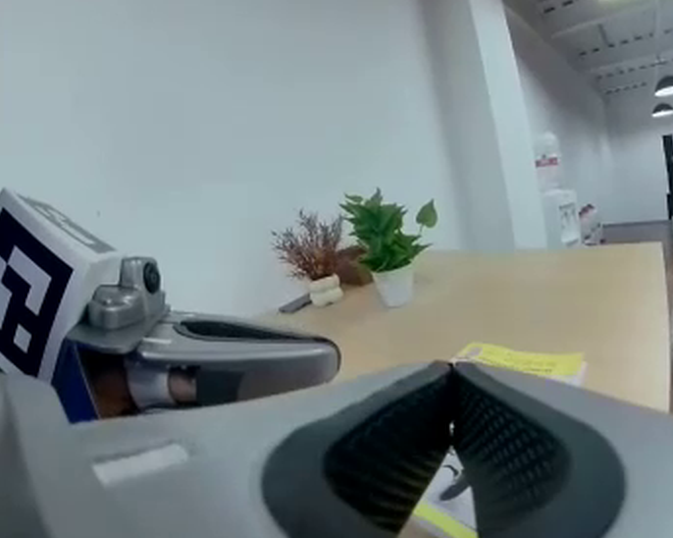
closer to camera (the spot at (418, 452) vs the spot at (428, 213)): spot at (418, 452)
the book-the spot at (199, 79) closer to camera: book
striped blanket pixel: not in this picture
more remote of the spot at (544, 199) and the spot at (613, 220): spot at (613, 220)
